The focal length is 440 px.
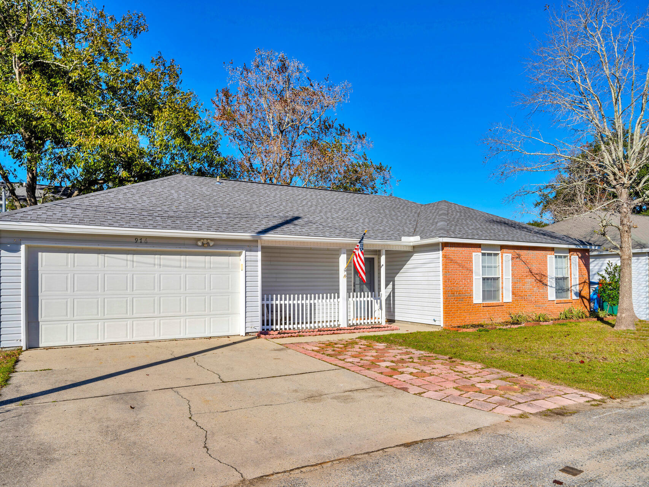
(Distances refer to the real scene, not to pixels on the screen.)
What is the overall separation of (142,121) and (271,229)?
12.4 metres

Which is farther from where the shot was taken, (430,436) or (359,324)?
(359,324)

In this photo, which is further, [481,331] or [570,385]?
[481,331]

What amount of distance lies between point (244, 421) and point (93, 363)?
4.85m

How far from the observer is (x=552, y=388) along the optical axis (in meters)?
7.11

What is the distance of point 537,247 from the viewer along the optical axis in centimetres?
1669

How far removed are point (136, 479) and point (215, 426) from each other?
1433 millimetres

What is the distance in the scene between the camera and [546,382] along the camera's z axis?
747 centimetres

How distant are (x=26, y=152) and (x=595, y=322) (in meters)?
24.3

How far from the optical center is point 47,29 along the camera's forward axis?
65.4 ft

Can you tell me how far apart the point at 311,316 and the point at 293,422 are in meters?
10.0

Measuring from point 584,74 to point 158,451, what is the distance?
627 inches

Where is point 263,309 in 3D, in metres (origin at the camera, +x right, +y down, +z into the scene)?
(-1.86, 2.03, 13.59)

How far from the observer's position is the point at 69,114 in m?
18.1

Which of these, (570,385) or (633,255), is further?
(633,255)

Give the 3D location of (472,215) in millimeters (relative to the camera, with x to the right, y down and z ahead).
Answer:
(5944, -1125, 17781)

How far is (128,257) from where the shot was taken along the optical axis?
1128 centimetres

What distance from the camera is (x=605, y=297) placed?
1797 cm

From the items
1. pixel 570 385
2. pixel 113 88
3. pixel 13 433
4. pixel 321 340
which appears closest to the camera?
pixel 13 433

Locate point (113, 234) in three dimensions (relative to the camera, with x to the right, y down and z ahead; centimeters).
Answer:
(-524, -21, 1096)

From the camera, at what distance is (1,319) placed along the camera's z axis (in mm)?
9859

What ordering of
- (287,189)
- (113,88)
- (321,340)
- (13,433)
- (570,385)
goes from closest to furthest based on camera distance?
(13,433), (570,385), (321,340), (287,189), (113,88)

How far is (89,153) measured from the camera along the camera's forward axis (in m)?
18.4
